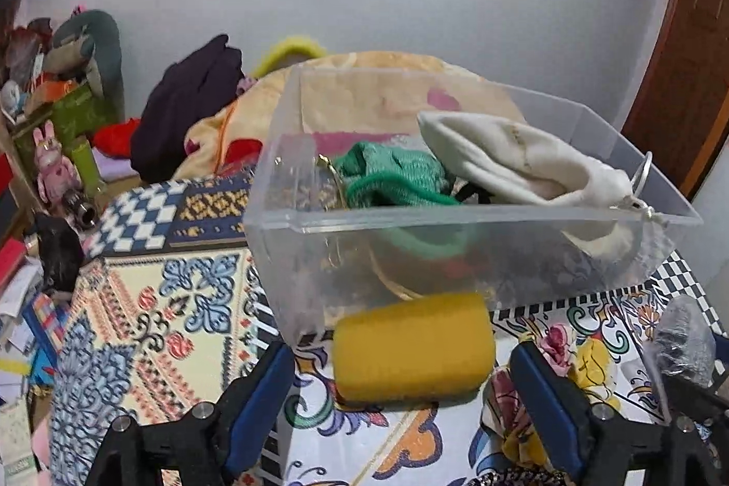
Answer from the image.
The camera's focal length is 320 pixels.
Test: the sponge width greater than 7.6 cm?
no

Could you tell me how far apart the dark garment near <195, 86> and the green knitted cloth near <380, 175> really are?
approximately 72.5 cm

which one closer to camera, the green knitted cloth or the dark garment near <195, 86>?
the green knitted cloth

